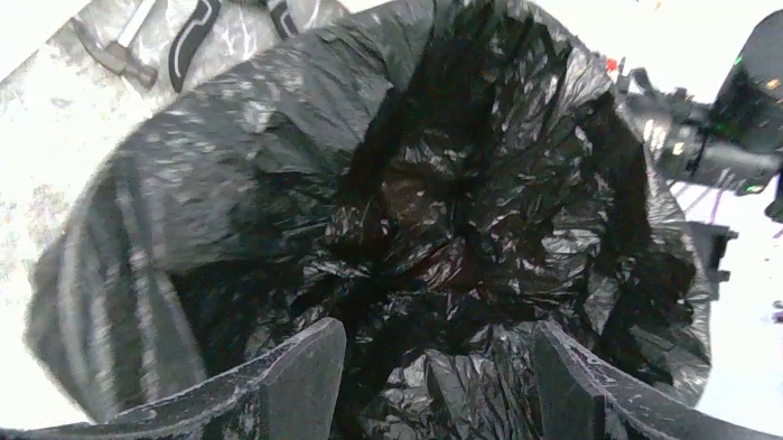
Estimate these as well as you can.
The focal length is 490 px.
Work out how far left or right the hammer is from the claw. Measure in inches. Roughly is fine.
11in to the left

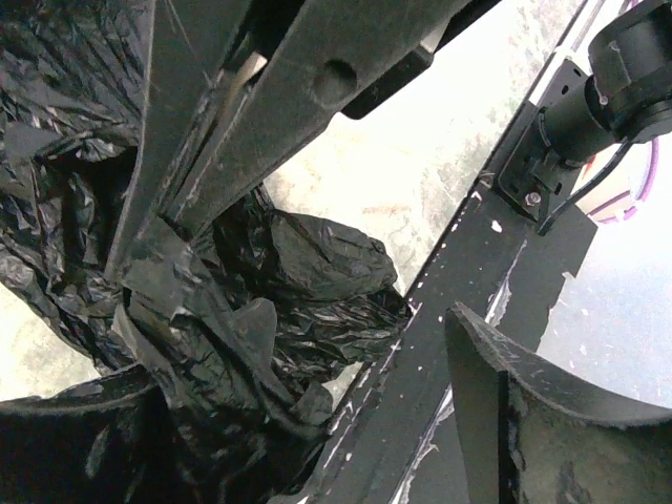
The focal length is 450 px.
Work out how far left or right the trash bag at column 36, row 60 is from the claw. Measure in inches. Roughly is fine.
7in to the left

